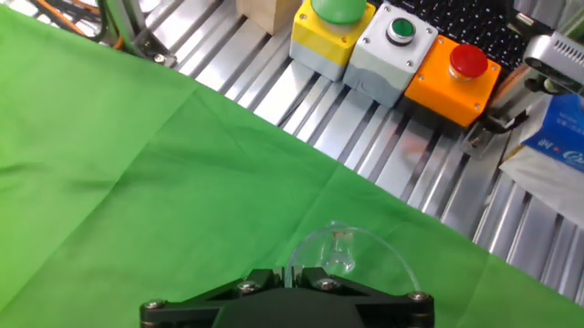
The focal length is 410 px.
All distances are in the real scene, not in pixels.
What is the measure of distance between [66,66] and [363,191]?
35.6cm

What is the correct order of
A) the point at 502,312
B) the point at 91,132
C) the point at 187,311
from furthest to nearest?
the point at 91,132 → the point at 502,312 → the point at 187,311

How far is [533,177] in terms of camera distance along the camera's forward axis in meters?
0.466

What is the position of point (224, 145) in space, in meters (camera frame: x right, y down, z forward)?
(-0.076, -0.016, 0.444)

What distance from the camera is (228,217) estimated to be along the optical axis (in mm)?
417

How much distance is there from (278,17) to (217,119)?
0.148 metres

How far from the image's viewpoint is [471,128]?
0.481 meters

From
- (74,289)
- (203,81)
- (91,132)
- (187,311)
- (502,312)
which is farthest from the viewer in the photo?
(203,81)

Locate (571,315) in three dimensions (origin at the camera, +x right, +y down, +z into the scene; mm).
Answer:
(275, 154, 408)

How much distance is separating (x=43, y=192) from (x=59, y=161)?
3.4 centimetres

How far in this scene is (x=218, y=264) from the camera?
39.8cm

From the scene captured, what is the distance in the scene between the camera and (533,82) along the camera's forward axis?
0.356 meters

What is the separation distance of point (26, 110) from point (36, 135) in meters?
0.032

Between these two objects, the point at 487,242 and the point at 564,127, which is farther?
the point at 487,242

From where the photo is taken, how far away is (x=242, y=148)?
0.445m

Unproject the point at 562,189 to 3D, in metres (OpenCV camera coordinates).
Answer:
(0.298, 0.033, 0.461)

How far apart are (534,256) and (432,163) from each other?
0.141m

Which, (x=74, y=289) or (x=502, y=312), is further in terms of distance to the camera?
(x=502, y=312)

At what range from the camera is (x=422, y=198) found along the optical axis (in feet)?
1.477

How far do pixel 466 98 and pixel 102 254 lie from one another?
39.0 cm

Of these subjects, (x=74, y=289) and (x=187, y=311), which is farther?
(x=74, y=289)

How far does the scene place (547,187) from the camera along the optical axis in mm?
466

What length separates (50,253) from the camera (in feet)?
1.266
